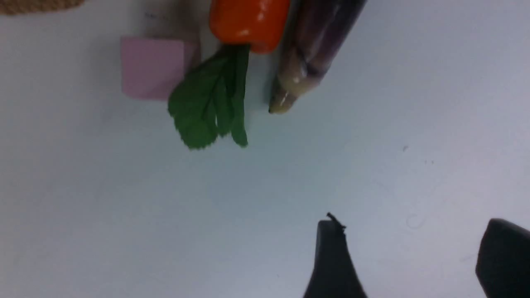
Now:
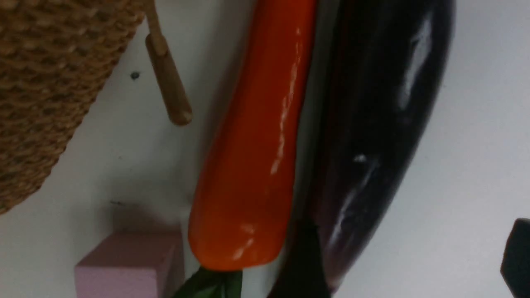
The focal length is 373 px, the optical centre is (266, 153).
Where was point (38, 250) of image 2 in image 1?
[84, 53]
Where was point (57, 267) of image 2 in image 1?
[99, 68]
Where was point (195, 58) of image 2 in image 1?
out of view
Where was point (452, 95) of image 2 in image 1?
out of view
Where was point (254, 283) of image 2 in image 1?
[256, 84]
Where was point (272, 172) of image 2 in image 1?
out of view
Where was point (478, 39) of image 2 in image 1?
out of view
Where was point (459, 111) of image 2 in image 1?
out of view
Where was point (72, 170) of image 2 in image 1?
out of view
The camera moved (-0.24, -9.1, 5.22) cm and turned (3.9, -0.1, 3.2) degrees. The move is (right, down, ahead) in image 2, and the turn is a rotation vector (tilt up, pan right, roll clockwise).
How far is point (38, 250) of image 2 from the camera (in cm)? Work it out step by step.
Match in image 1: (84, 53)
Lens distortion: small
Corrected for the turn = (84, 53) rotated by (-3.9, 0.1, -3.2) degrees = (83, 90)
Parallax in y = 90 - 250 = -160 px
Pixels from centre = 90 - 153 = -63 px
Depth = (focal length * move down - pixels from centre * move ahead) / parallax = (373 * (-9.1) - (-63) * 5.22) / (-160) = (-3394.3 - (-328.86)) / (-160) = -3065.44 / (-160) = 19.2 cm
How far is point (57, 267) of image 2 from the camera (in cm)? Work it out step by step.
Match in image 1: (99, 68)
Lens distortion: small
Corrected for the turn = (99, 68) rotated by (-3.9, 0.1, -3.2) degrees = (98, 104)
Parallax in y = 104 - 267 = -163 px
Pixels from centre = 104 - 153 = -49 px
Depth = (focal length * move down - pixels from centre * move ahead) / parallax = (373 * (-9.1) - (-49) * 5.22) / (-163) = (-3394.3 - (-255.78)) / (-163) = -3138.52 / (-163) = 19.3 cm
